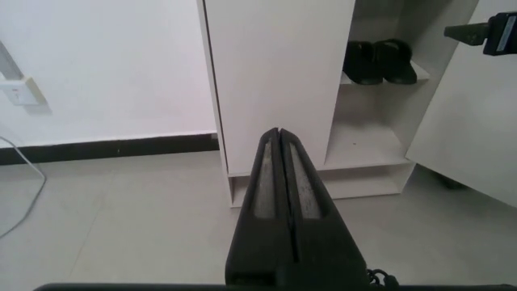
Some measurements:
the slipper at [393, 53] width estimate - 7 centimetres
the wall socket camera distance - 63 centimetres
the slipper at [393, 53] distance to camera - 51 centimetres
